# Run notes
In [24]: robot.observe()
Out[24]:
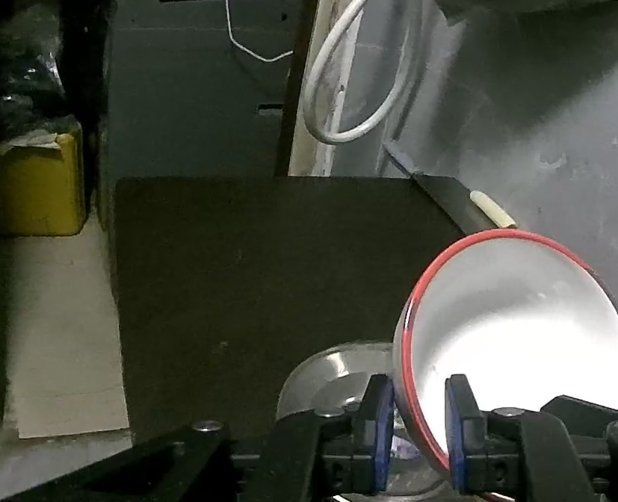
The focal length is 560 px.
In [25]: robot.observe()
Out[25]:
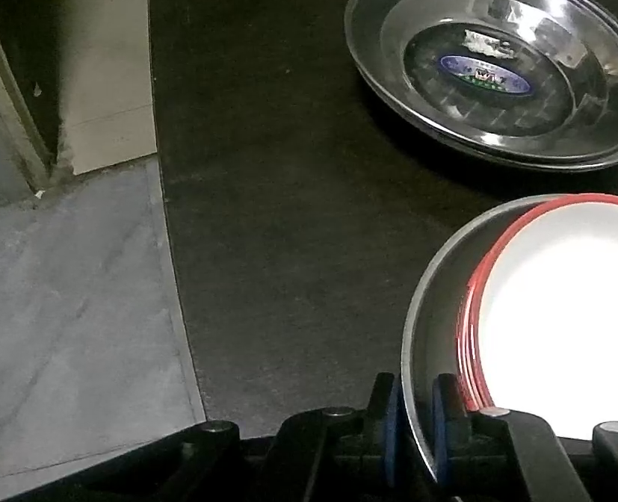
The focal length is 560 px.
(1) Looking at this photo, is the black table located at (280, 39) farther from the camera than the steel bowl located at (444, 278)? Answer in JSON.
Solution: {"result": true}
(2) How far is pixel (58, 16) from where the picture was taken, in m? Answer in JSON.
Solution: {"result_m": 1.458}
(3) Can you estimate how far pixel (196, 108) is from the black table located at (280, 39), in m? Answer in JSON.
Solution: {"result_m": 0.065}
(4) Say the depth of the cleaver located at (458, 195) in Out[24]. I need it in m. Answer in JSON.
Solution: {"result_m": 0.751}
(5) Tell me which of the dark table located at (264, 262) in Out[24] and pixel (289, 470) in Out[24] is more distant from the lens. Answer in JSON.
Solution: {"result": "dark table located at (264, 262) in Out[24]"}
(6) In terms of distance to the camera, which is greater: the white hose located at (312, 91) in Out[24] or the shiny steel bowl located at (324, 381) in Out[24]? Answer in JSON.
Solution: {"result": "white hose"}
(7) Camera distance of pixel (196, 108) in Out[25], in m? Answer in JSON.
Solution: {"result_m": 0.264}
